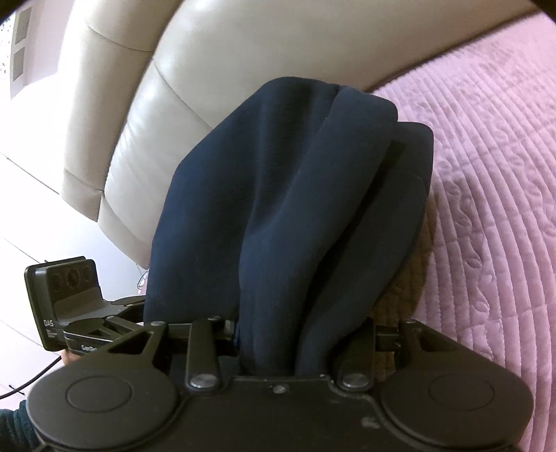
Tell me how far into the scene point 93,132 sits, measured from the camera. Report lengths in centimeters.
roughly 57.1cm
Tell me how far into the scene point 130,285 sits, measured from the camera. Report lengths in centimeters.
roughly 146.9cm
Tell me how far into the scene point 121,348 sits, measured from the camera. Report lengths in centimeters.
roughly 6.8cm
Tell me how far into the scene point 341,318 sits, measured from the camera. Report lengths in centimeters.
roughly 7.8cm
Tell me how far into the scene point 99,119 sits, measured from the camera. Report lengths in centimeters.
roughly 54.0cm
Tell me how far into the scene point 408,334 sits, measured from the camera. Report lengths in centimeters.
roughly 7.5cm
